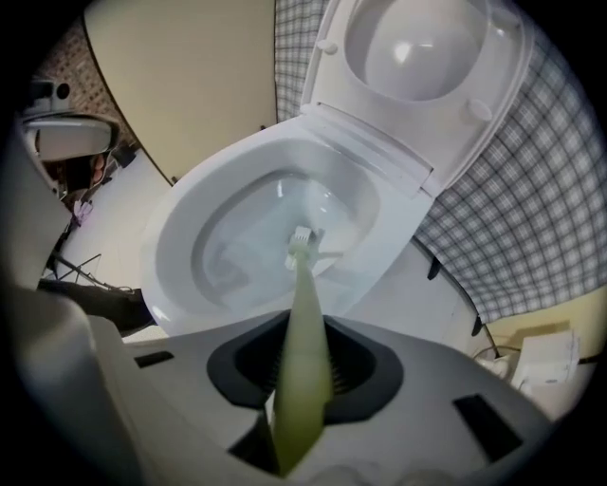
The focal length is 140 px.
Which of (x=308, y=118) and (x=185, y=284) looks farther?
(x=308, y=118)

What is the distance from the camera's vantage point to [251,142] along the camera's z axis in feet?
0.81

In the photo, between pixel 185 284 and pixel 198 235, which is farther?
pixel 198 235

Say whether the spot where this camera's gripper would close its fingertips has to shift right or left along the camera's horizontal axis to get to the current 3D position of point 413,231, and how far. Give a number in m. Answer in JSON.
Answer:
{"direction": "right", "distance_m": 0.174}

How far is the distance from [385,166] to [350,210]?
12.6cm

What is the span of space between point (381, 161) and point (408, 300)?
630 mm

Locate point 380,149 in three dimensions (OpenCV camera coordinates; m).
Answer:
(0.147, -0.178, 0.230)

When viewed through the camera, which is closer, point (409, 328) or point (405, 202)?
point (405, 202)

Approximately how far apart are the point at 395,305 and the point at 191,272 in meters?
0.73

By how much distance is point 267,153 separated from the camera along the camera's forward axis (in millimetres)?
267

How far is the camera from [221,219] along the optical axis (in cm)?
31.1

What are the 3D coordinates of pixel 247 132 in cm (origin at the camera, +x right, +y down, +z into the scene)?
(-39.5, -75.2, 80.7)

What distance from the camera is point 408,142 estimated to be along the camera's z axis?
0.20 metres

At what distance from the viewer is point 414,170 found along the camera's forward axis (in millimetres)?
212

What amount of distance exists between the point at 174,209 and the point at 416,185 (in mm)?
416

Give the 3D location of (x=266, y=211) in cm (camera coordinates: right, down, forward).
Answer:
(-10.4, -8.2, 37.5)

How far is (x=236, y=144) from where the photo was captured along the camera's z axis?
24.2 cm

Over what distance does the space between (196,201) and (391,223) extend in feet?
1.05

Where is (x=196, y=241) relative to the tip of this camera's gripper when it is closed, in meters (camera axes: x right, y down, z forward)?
(-0.202, -0.053, 0.133)

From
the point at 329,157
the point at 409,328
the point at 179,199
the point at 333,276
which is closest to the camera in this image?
the point at 333,276

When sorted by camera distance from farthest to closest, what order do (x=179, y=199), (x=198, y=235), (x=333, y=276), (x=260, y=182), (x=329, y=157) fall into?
(x=260, y=182) > (x=329, y=157) > (x=198, y=235) > (x=179, y=199) > (x=333, y=276)

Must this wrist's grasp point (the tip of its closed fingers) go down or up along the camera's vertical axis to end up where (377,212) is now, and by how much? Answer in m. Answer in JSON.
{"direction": "up", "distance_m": 0.100}

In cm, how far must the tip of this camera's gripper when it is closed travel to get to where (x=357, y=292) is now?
8.2

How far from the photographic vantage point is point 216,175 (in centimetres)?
22.0

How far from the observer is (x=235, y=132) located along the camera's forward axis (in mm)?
752

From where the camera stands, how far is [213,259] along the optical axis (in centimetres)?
30.0

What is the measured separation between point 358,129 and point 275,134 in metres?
0.18
